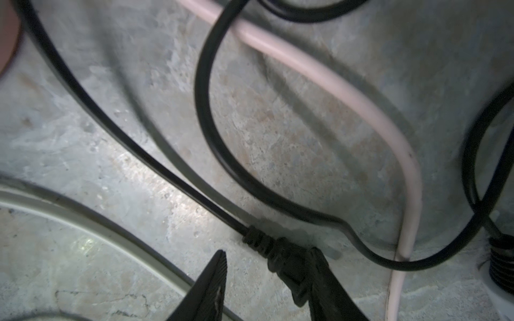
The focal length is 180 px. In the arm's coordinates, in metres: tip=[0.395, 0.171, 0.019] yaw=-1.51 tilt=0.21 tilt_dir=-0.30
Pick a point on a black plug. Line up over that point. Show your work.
Black plug: at (288, 260)
Where the gripper would land: (261, 252)
Gap right in the picture ~ 0.015 m
Gap up in the picture ~ -0.003 m
Picture right, in the arm's axes = (cos(yaw), sin(yaw)) = (cos(-1.51), sin(-1.51)) = (0.061, -0.998)
Picture up, in the arm's axes = (-sin(yaw), cos(yaw)) = (0.998, 0.061)
Move = gap right * picture right + gap up * picture up = 0.015 * (0.061, -0.998) + (-0.003) * (0.998, 0.061) = (-0.002, -0.015) m
Target = tip + move = (0.395, 0.171) + (-0.002, -0.015) = (0.393, 0.156) m
Length of the move = sqrt((-0.002)**2 + (-0.015)**2) = 0.015 m
Already lined up (within 0.02 m)? 0.015 < 0.02, so yes
